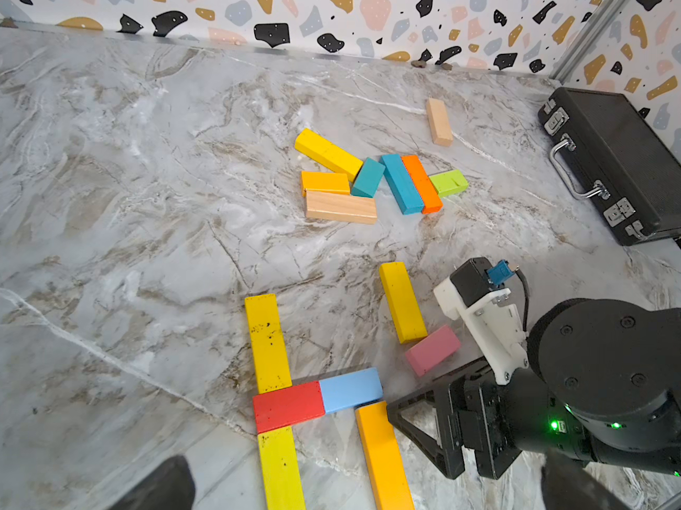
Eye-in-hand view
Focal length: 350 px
The Euclidean distance from the gripper fingertips to the light blue block at pixel (356, 388) is 9.8 inches.
To grasp the red block at pixel (289, 406), the jaws have to slide left.
The estimated depth of the yellow block at pixel (404, 310) from the camera is 15.6 inches.
Measured at the fingertips, my distance to the pink block at pixel (440, 345) is 12.0 inches.
The lateral shift required before the jaws line up with the yellow block at pixel (404, 310) is 1.8 inches right.
The red block at pixel (289, 406) lies ahead of the gripper tips, along the gripper axis, by 6.6 inches.
